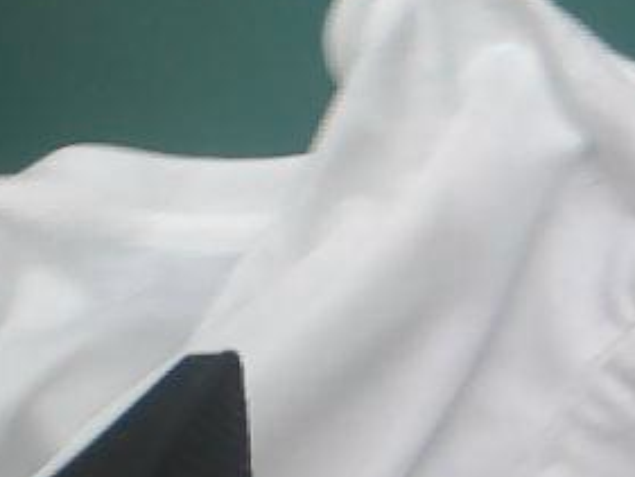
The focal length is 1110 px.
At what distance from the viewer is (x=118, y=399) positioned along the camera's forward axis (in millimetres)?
318

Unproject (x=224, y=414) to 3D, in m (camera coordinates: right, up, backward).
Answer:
(-0.009, -0.017, -0.115)

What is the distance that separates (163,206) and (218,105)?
32 millimetres

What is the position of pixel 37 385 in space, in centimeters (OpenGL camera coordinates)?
(-7.6, -3.9, -32.4)

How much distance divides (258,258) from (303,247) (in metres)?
0.01

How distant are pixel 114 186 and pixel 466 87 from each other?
0.335ft

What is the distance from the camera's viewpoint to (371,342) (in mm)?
305

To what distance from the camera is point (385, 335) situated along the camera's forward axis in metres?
0.30

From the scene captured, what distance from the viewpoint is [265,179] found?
312 mm

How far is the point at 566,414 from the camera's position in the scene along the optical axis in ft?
0.96

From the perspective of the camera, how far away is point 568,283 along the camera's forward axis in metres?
0.29

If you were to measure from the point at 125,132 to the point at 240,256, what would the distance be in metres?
0.05

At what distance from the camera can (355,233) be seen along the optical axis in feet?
1.01

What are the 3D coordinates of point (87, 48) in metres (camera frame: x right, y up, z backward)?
(-0.065, 0.054, -0.323)

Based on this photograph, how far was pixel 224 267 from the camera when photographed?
314 mm

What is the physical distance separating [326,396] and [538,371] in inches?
2.26

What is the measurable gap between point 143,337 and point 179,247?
26mm

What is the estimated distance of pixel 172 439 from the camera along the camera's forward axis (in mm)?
102
